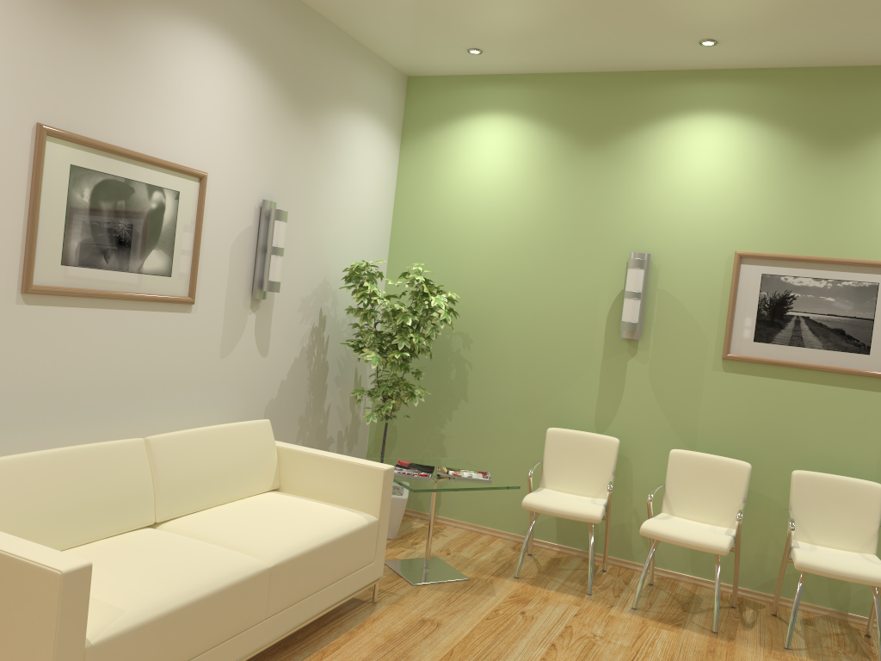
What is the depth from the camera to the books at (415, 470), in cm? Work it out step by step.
Edges: (394, 466), (434, 474)
Real span parallel to the image plane ≈ 24.4 cm
Span in pixels = sqrt((434 - 394)^2 + (474 - 466)^2) = 41 px
Focal length ≈ 760 px
Depth = focal length * real span / span in pixels = 760 * 24.4 / 41 = 452.3 cm
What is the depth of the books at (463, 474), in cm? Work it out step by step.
Edges: (436, 471), (491, 477)
Real span parallel to the image plane ≈ 33.1 cm
Span in pixels = sqrt((491 - 436)^2 + (477 - 471)^2) = 55 px
Depth = focal length * real span / span in pixels = 760 * 33.1 / 55 = 457.4 cm
